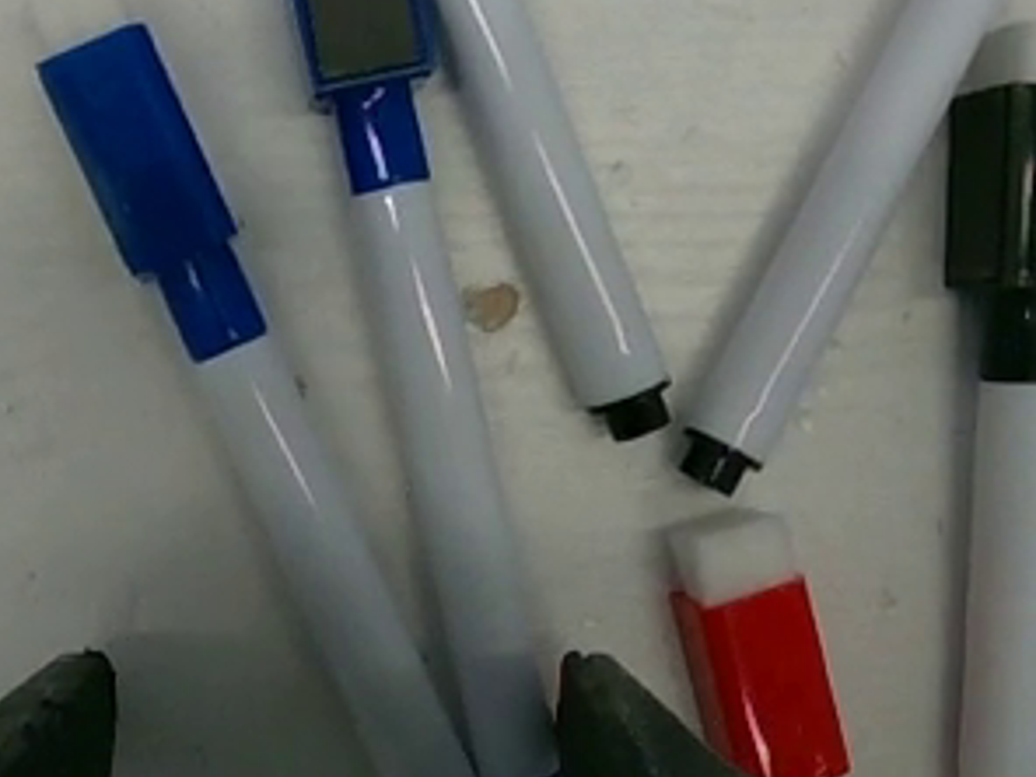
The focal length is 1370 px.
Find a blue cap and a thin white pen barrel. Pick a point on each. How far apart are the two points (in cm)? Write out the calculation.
Blue cap: at (145, 166), depth ≈ 13.6 cm
Thin white pen barrel: at (526, 138), depth ≈ 14.6 cm
Offset in the image plane ≈ 3.9 cm
Depth offset = 14.6 − 13.6 = 1.0 cm
Total distance = √(offset in the image plane² + depth offset²) = √(3.9² + 1.0²) = 4.0 cm
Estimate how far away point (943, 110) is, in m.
0.151
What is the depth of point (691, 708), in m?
0.160
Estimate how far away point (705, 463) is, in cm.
15.1
